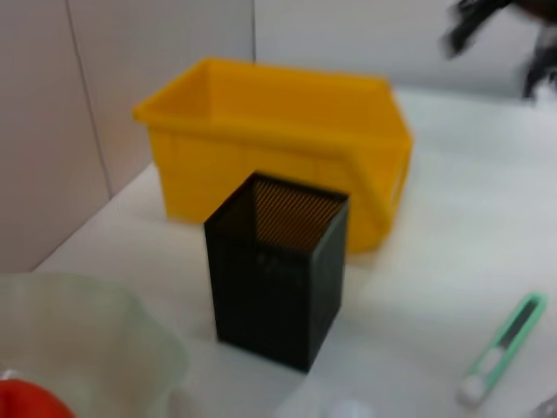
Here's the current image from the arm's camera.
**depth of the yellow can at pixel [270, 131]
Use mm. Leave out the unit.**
400

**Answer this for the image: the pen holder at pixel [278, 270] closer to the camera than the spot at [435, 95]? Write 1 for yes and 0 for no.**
1

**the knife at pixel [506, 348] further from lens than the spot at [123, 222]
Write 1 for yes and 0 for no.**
0

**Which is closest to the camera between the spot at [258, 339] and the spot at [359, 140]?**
spot at [258, 339]

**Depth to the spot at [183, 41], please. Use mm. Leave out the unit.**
613

